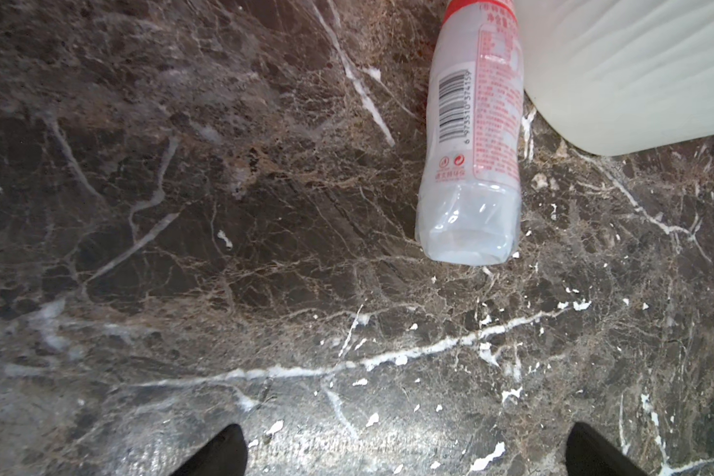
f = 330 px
Suppose you trimmed away the right half of the picture. Would most of the white red-labelled plastic bottle seen at 469,188 remain?
no
In OpenGL-style texture coordinates with v = 0 at the bottom of the image, which has the smaller v, the white red-labelled plastic bottle seen at 469,188 or the barcode?
the white red-labelled plastic bottle
